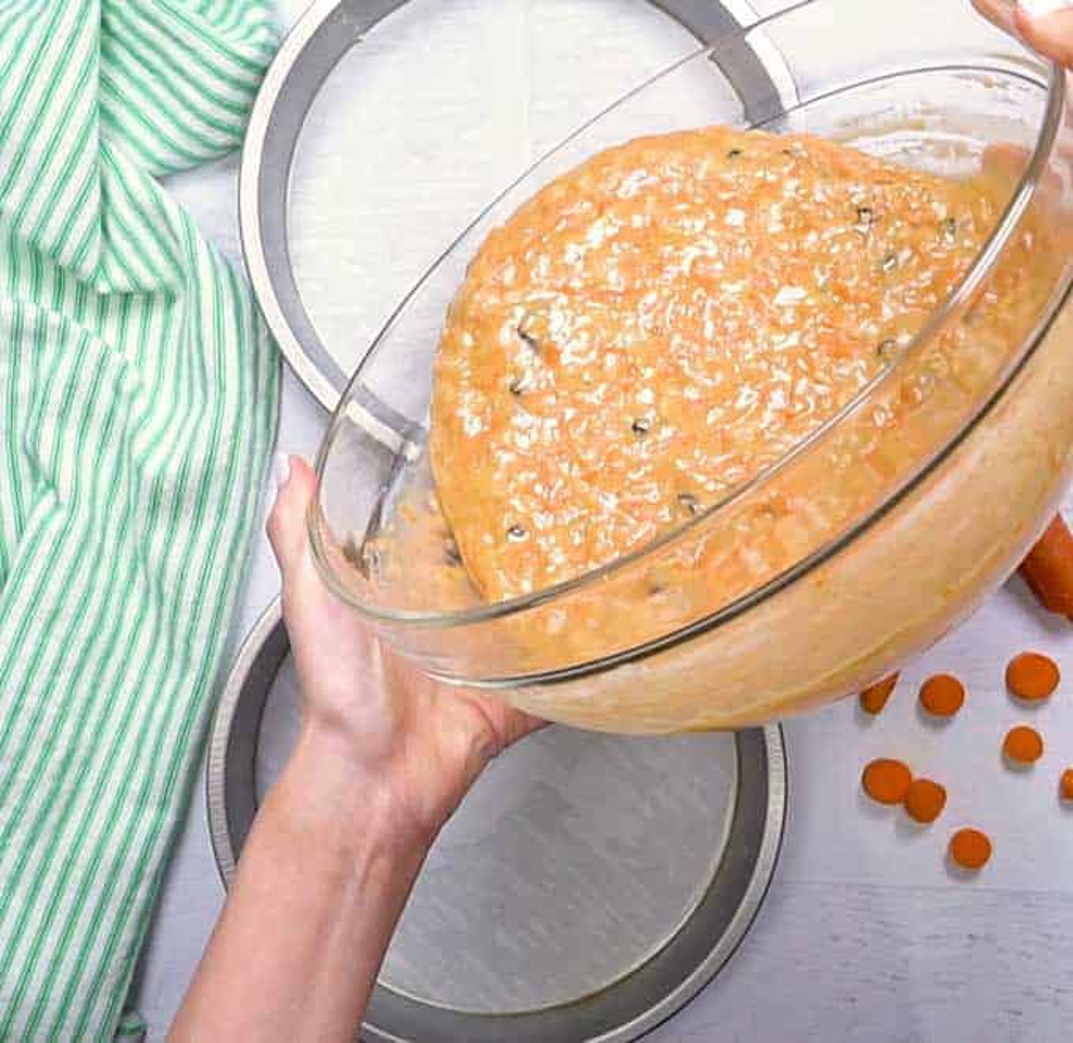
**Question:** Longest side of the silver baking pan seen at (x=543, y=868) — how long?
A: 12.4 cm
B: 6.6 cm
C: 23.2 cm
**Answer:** C

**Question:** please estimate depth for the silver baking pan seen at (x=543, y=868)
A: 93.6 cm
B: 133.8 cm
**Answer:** A

